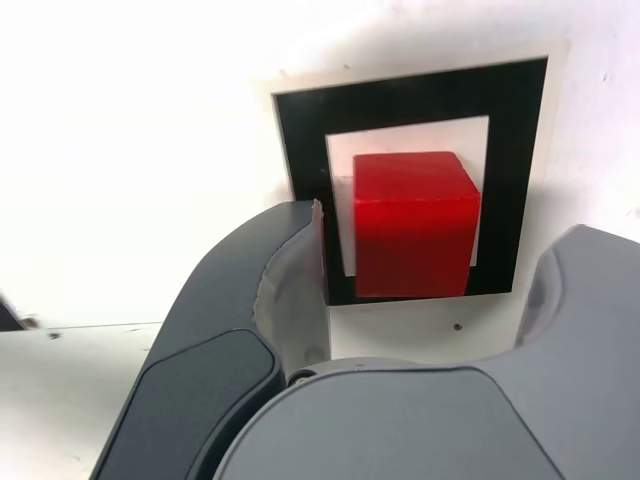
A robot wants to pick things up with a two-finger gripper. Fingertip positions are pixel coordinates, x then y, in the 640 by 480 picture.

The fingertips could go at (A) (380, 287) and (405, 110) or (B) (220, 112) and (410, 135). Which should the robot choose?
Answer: A

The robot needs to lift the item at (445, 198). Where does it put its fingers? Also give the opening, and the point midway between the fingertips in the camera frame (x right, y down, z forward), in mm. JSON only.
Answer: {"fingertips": [[324, 213], [482, 206]], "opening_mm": 62, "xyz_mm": [34, -12, 154]}

